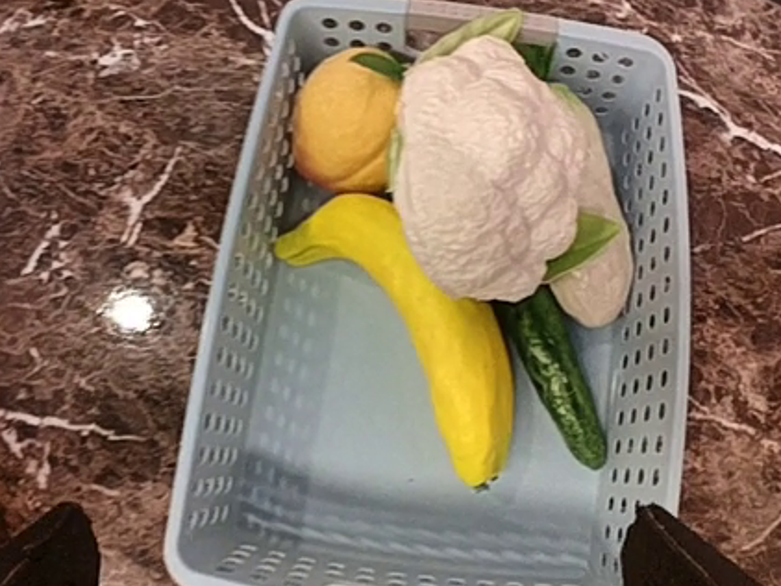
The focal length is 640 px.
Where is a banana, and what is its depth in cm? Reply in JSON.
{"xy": [459, 346], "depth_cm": 27.1}
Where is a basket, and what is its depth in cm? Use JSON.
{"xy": [324, 512], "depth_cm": 30.6}
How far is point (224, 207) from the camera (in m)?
0.371
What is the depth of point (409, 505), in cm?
30.6
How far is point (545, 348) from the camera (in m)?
0.304
